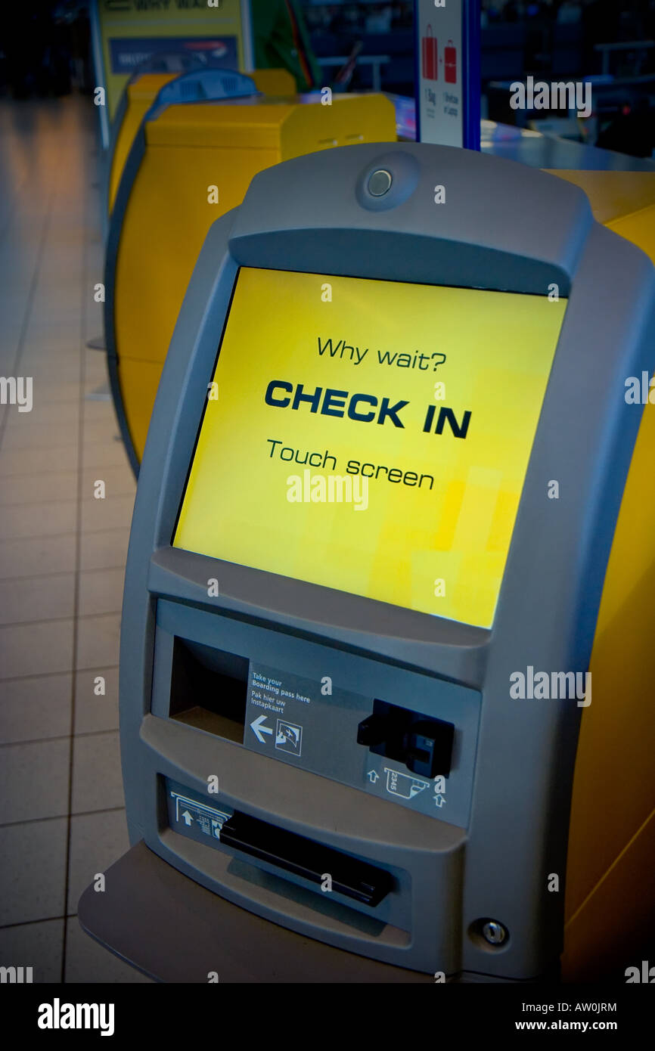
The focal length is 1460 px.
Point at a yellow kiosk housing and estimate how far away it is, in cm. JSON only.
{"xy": [184, 212], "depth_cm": 274.2}
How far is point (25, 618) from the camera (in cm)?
319.2
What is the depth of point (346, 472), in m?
1.418
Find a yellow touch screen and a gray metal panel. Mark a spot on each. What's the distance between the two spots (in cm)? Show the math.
Yellow touch screen: at (372, 435), depth ≈ 141.0 cm
Gray metal panel: at (417, 218), depth ≈ 135.8 cm
Offset across the image ≈ 20.3 cm
Depth offset = 141.0 - 135.8 = 5.2 cm
Distance = √(offset across the image² + depth offset²) = √(20.3² + 5.2²) = 21.0 cm
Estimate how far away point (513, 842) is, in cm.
133.0
